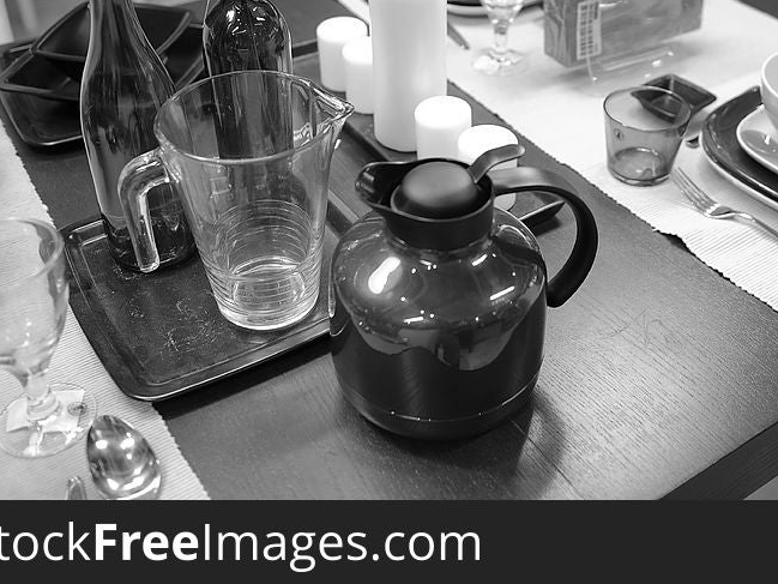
Of the stacked black dish at column 62, row 65 and the dark glass bottle at column 124, row 101, nearest the camera position is the dark glass bottle.
When pixel column 438, row 200 and pixel column 469, row 55 are compared by camera distance, the farther is pixel column 469, row 55.
The estimated distance from the stacked black dish at column 62, row 65 to the dark glass bottle at column 124, row 101 is 29.0 centimetres.
In camera coordinates, pixel column 428, row 381 has a depth of 106.1 centimetres.
In camera coordinates, pixel column 627, row 363 has a depth of 116.4 centimetres.
